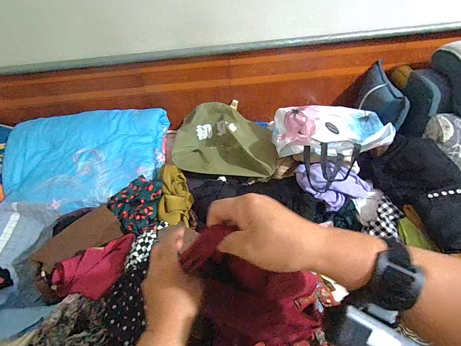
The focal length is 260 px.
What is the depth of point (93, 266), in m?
0.747
